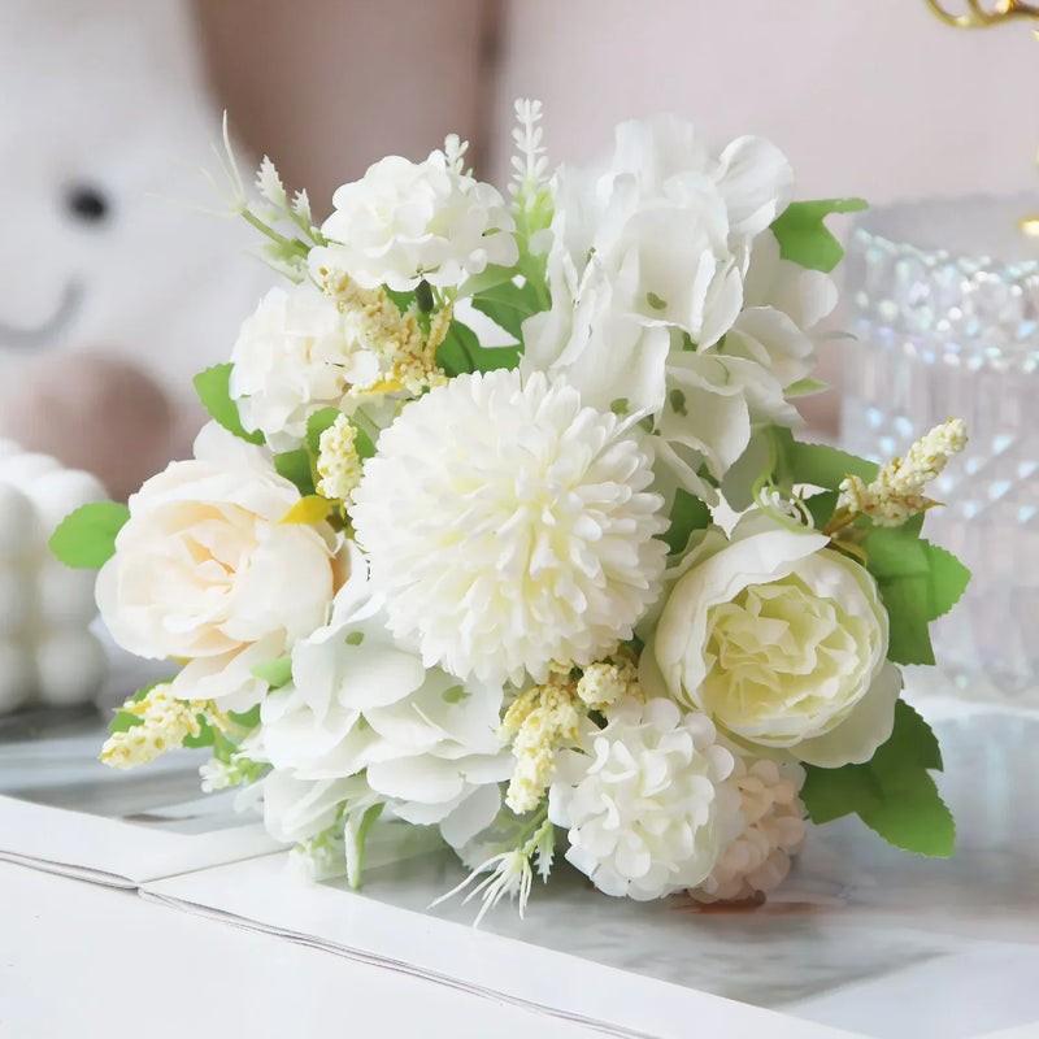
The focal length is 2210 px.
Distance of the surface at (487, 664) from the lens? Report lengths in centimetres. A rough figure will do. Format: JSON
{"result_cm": 48}
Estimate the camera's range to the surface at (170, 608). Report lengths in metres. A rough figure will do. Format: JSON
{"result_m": 0.54}
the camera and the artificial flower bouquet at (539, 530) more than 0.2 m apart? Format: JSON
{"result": true}
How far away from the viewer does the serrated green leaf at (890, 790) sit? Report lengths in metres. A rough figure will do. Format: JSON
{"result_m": 0.52}
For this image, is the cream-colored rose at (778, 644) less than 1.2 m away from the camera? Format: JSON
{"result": true}
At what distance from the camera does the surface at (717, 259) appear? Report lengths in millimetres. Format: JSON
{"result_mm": 492}
